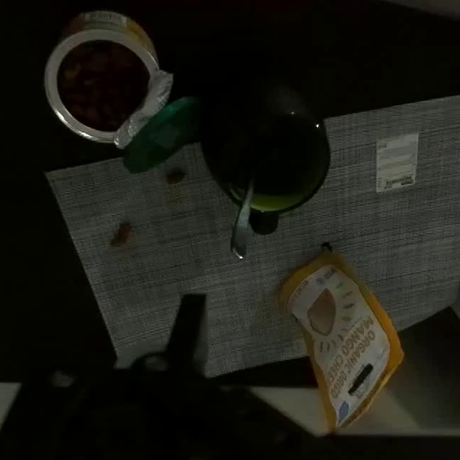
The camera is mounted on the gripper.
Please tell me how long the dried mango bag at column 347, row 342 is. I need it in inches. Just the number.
6.8
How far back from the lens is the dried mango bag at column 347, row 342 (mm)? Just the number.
528
